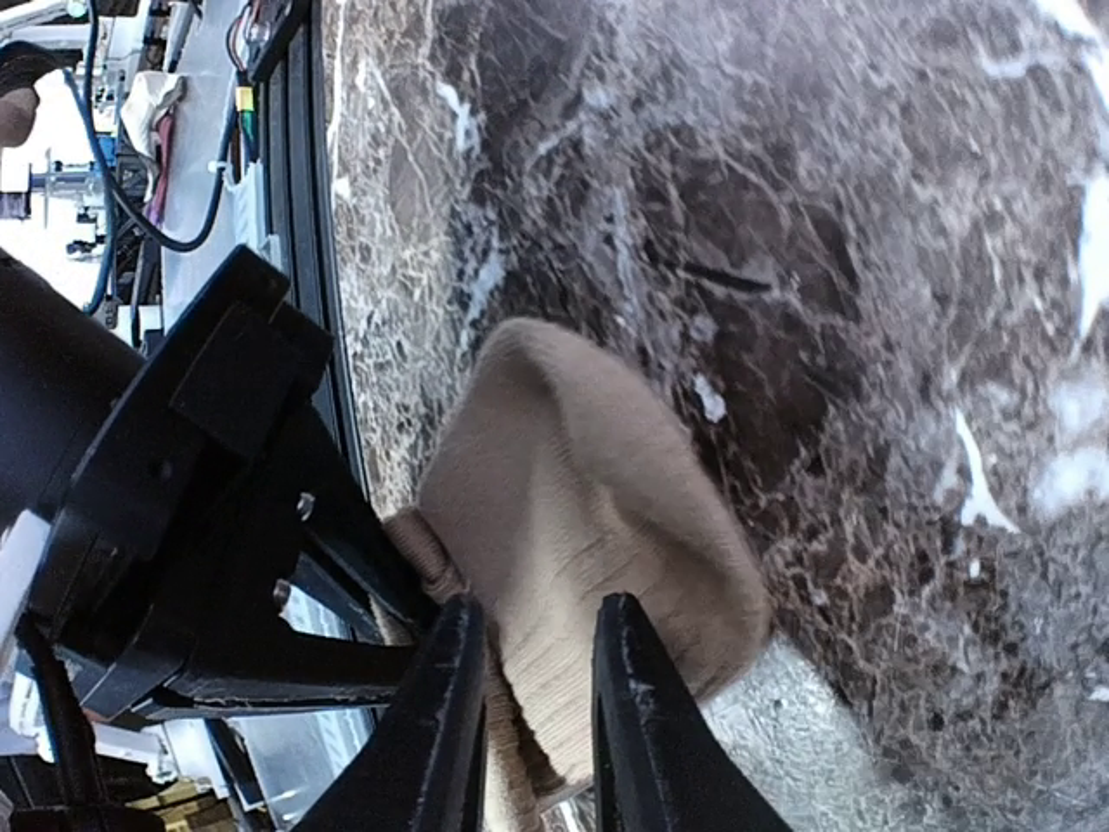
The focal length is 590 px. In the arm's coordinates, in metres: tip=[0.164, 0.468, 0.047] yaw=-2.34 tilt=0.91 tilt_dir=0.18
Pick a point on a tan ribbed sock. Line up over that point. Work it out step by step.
Tan ribbed sock: at (567, 494)
Where the gripper would land: (677, 568)
Offset right in the image ≈ -0.025 m
Offset up in the image ≈ 0.010 m
Image right, in the arm's axes = (cos(yaw), sin(yaw)) = (cos(-2.34), sin(-2.34)) = (-0.696, -0.718)
Image up, in the arm's axes = (-sin(yaw), cos(yaw)) = (0.718, -0.696)
Move = offset right × image right + offset up × image up = -0.025 × (-0.696, -0.718) + 0.010 × (0.718, -0.696) = (0.025, 0.011) m
Goal = tip + move = (0.164, 0.468) + (0.025, 0.011) = (0.189, 0.479) m
Length of the move = √(0.025² + 0.011²) = 0.027 m
Already lined up (within 0.02 m)? 0.027 ≥ 0.02, so no
